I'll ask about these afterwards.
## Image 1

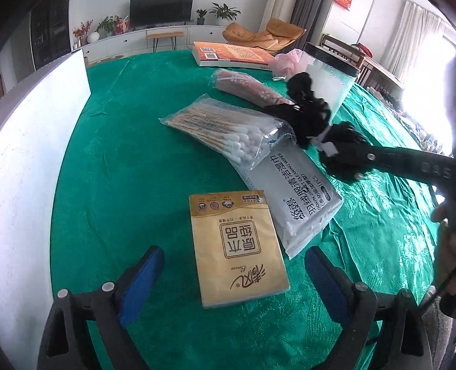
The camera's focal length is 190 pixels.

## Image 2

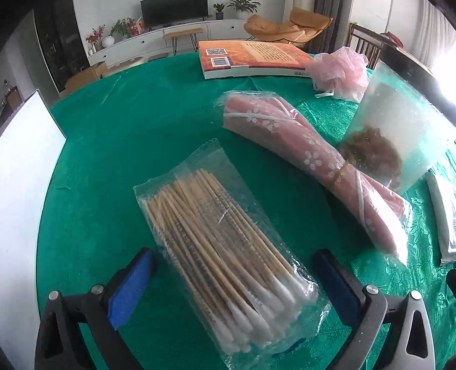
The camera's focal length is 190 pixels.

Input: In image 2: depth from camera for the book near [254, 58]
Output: Roughly 25.2 centimeters
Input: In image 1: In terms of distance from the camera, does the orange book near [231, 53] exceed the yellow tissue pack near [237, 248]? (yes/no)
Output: Yes
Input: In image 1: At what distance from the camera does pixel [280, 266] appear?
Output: Roughly 11.0 centimeters
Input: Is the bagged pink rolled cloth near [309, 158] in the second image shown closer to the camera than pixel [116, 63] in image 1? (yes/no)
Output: Yes
